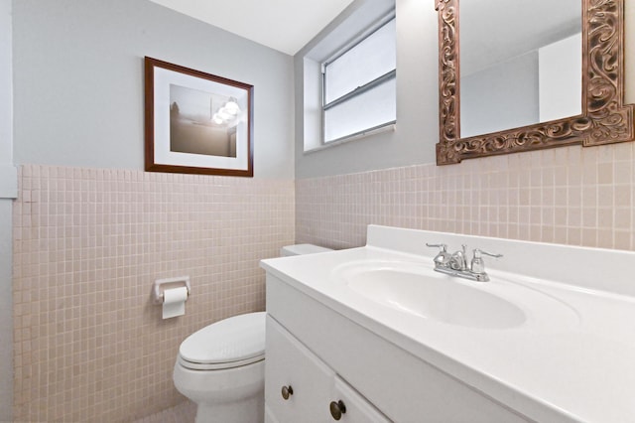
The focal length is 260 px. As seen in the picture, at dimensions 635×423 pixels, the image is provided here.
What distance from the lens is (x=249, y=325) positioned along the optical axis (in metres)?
1.26

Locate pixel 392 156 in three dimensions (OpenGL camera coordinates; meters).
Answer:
(0.34, 0.25, -1.17)

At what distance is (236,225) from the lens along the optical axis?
1.61 m

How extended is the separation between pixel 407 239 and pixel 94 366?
1564mm

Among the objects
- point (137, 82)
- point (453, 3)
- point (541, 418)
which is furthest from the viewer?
point (137, 82)

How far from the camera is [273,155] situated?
5.78 ft

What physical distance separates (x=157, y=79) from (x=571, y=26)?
1.66 meters

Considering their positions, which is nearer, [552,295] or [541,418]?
[541,418]

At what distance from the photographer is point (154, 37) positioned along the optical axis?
4.42ft

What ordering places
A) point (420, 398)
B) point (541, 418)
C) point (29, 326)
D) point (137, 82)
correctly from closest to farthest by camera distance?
point (541, 418), point (420, 398), point (29, 326), point (137, 82)

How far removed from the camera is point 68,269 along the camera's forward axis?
3.84 ft

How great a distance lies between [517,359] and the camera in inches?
13.2

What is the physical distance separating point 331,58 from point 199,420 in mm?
2073

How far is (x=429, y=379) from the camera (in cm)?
38

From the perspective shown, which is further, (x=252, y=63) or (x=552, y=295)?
(x=252, y=63)

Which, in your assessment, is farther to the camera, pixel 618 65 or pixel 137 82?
pixel 137 82

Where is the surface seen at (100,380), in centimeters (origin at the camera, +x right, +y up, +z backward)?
(-104, -81, -124)

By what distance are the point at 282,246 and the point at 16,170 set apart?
4.27ft

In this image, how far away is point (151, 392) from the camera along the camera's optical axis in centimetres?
135

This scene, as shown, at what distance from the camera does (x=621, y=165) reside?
614 millimetres

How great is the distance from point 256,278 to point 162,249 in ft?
1.90

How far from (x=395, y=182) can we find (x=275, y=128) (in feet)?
3.26

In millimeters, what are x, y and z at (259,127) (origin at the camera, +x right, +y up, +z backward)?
(-383, 553, -1699)
